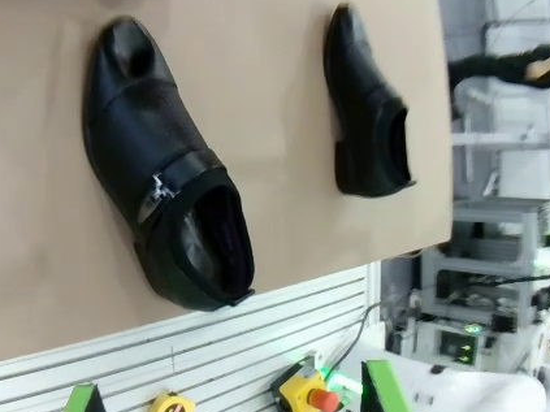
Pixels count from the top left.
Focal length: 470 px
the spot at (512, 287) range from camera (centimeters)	253
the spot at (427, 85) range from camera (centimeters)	86
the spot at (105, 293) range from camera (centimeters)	41
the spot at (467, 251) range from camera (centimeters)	279
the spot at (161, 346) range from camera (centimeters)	62
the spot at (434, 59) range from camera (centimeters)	89
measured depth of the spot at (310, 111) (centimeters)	61
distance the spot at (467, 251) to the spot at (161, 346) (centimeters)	256
